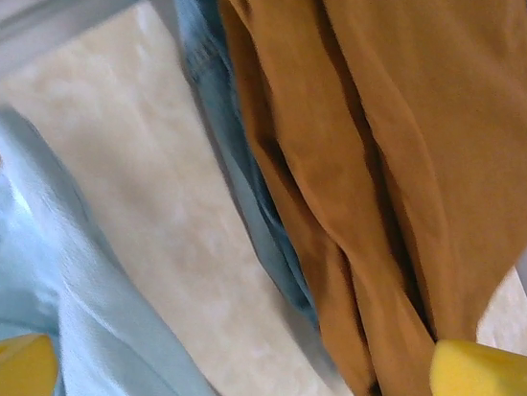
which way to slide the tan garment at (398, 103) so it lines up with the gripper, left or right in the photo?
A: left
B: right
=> A: left
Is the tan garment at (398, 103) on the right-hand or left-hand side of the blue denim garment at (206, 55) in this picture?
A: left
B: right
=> B: right
